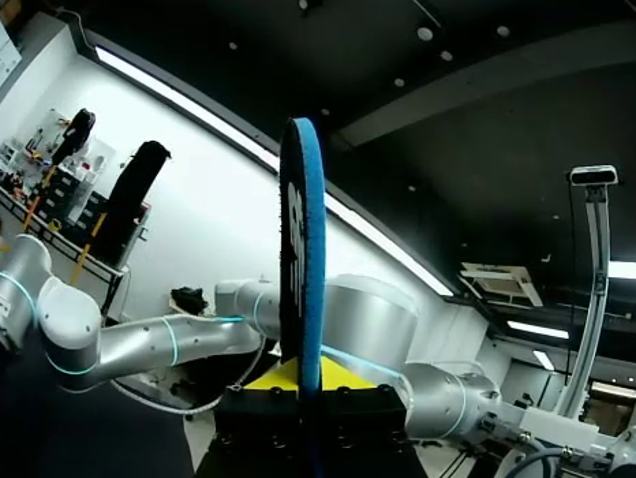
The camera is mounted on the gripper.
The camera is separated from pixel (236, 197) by 3.1 m.
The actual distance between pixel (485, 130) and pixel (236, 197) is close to 2.7 m.
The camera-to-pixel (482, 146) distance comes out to 2.3 m.
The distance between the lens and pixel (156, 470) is 0.4 m.
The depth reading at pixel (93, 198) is 2.1 m.
